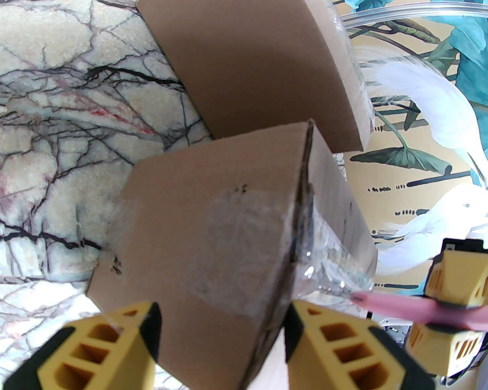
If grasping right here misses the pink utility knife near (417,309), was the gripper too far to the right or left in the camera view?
left
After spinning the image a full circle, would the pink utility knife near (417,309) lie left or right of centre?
right
